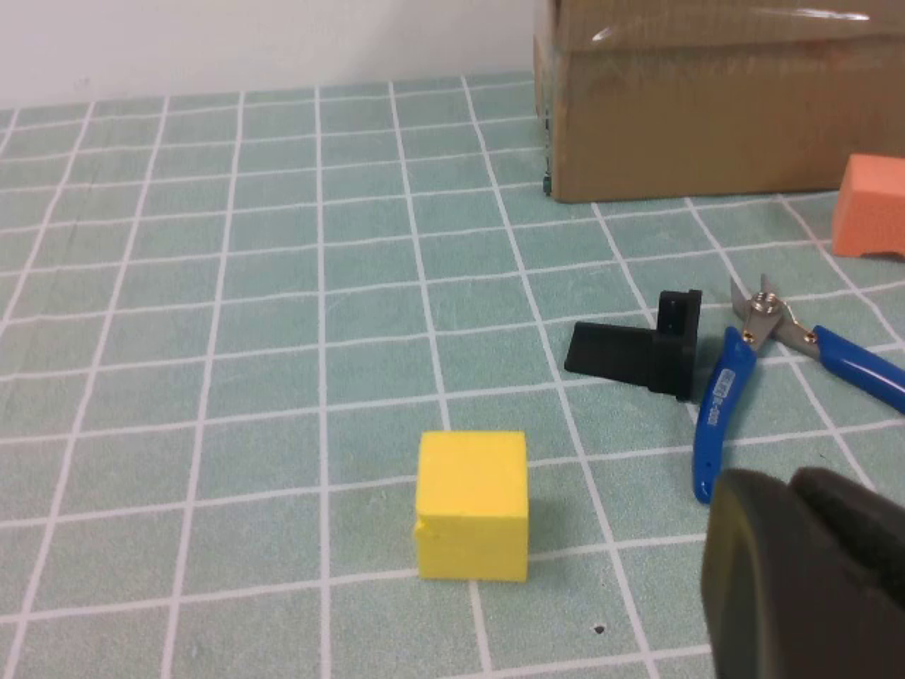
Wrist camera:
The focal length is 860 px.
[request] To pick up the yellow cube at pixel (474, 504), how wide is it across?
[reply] Somewhere near 3.4 cm.
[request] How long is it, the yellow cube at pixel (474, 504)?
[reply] My estimate is 4.8 cm.
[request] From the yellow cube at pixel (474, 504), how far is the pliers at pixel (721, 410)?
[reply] Roughly 11.6 cm in a straight line.
